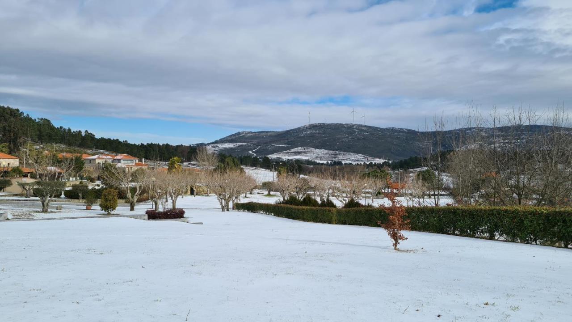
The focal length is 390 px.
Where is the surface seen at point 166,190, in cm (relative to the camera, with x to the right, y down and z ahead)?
(-1072, 262, 3481)

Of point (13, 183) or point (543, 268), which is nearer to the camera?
point (543, 268)

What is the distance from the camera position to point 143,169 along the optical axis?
42.0 metres

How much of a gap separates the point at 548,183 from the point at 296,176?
40.2m

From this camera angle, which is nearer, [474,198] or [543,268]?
[543,268]

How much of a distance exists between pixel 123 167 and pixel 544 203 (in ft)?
135

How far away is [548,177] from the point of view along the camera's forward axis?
19250mm

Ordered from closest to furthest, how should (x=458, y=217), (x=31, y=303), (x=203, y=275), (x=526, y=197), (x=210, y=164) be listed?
(x=31, y=303)
(x=203, y=275)
(x=458, y=217)
(x=526, y=197)
(x=210, y=164)

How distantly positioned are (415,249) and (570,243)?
5.85m

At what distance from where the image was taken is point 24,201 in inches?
1454

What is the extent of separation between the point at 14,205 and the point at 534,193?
37155 millimetres

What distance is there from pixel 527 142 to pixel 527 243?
377 inches

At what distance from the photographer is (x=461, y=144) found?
1080 inches

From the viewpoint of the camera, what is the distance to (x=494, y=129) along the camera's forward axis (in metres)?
23.7

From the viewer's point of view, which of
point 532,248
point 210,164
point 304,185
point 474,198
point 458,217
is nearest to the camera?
point 532,248

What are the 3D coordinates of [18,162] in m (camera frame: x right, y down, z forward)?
(-54.81, 0.32, 79.44)

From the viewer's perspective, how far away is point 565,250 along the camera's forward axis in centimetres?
1305

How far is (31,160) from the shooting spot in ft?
178

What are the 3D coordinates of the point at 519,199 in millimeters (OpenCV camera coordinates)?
(12190, 2014, 20234)

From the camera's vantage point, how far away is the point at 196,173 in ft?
201

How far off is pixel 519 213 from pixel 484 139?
12044mm

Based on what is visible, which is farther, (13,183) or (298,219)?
(13,183)

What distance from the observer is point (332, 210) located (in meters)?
26.3
